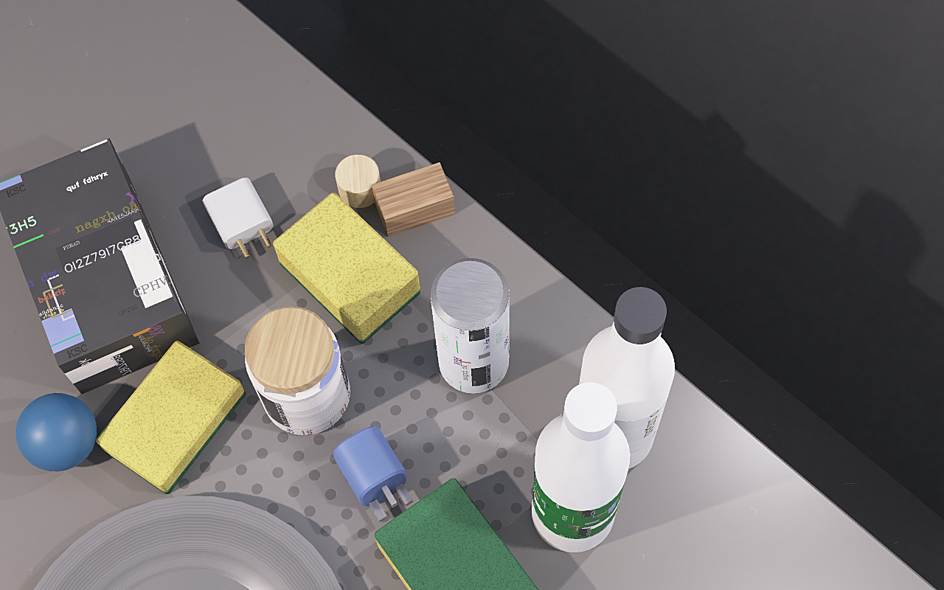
Measured from the camera, the bottle at <633, 366> is 868 mm away.
The jar at <297, 370> has a depth from the camera of 953 mm.
From pixel <160, 285> to the can at <471, 324> it is 248 mm.
Of the pair the can at <471, 324> and pixel <101, 135>, the one farther out is pixel <101, 135>.
In the depth comparison of pixel <394, 104> and pixel <335, 241>, the closer one is pixel <335, 241>.
The z-distance from the camera to pixel <17, 181> is 1063 mm.
Pixel <160, 285> appears at a camera distance of 1025 mm.
The camera sees pixel <200, 433> at a depth of 1017 mm.
